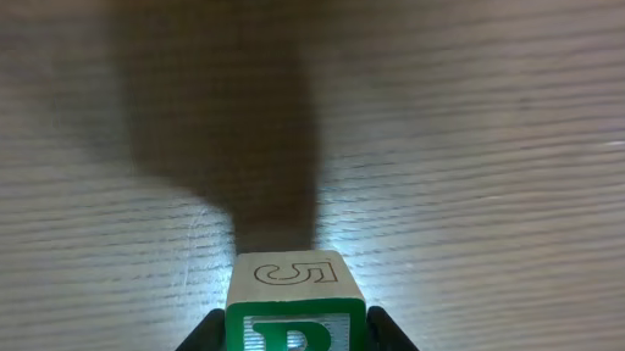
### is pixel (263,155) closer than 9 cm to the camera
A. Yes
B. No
B. No

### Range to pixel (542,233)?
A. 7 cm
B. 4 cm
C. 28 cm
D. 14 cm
D. 14 cm

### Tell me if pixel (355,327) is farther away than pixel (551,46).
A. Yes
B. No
B. No

